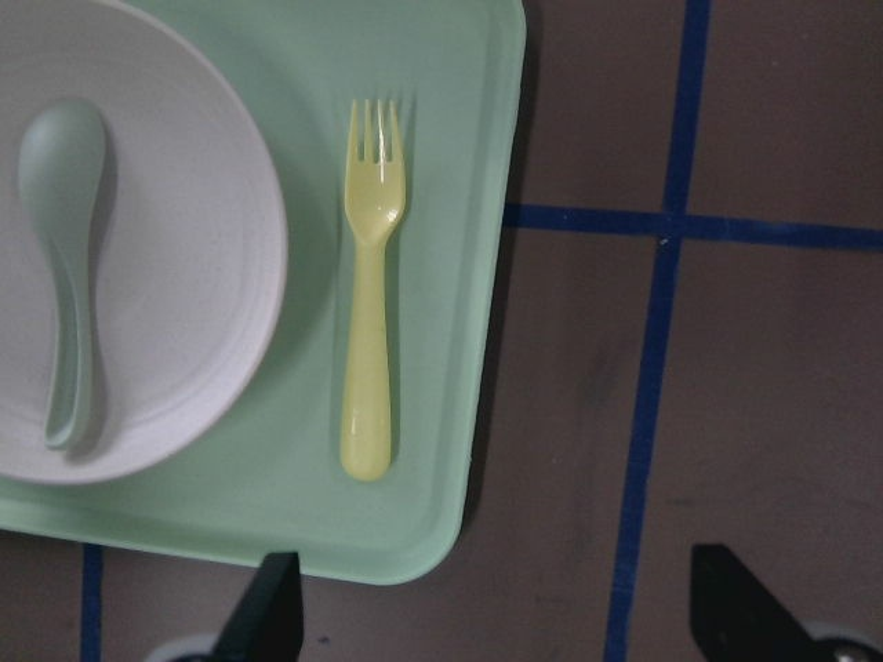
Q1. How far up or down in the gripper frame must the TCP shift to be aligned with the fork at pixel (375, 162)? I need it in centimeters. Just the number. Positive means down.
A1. -11.7

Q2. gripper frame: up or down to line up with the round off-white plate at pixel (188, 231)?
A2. up

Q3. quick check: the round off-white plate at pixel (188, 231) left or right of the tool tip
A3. left

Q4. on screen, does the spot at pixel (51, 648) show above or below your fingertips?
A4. below

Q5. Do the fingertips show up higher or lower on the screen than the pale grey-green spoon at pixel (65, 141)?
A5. lower

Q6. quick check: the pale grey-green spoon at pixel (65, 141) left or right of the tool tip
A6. left

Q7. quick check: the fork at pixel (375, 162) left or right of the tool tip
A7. left

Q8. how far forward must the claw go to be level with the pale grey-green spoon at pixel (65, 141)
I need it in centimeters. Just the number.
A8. 11.1

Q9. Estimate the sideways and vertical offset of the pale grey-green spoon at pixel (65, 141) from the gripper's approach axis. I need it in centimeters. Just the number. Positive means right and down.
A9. [-16.7, -12.5]

